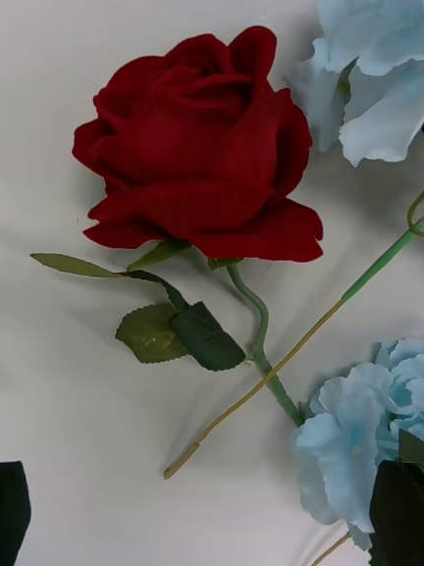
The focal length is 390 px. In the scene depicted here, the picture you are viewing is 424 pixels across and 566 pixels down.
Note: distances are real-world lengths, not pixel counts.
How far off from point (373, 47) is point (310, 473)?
0.652ft

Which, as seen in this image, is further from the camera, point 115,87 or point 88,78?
point 88,78

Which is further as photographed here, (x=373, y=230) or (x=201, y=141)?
(x=373, y=230)

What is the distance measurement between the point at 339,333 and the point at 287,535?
16.7 centimetres

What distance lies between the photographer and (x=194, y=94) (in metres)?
0.11

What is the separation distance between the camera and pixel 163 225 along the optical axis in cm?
13.2

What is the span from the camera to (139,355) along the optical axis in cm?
19.5

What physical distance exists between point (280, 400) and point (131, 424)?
9.0cm

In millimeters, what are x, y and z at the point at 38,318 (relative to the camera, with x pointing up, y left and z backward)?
(-18, 87, -192)

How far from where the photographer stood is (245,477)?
0.836 ft

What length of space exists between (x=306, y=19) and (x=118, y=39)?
0.08 metres

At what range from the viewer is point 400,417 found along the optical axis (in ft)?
0.65

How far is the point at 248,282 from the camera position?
8.04 inches

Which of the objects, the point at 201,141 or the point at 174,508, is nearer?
the point at 201,141

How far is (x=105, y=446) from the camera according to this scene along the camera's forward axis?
22.8 cm

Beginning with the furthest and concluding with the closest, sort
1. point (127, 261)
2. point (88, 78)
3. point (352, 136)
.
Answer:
point (127, 261) > point (88, 78) > point (352, 136)

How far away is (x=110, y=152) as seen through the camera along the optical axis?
0.377ft

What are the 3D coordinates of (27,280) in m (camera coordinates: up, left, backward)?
(0.002, 0.089, -0.184)

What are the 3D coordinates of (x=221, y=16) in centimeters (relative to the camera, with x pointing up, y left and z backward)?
(11.0, -0.4, -15.8)

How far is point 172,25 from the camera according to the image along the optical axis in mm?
156

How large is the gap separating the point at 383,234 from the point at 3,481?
19.7 centimetres

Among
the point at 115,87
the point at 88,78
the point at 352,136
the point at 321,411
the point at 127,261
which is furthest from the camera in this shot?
the point at 321,411
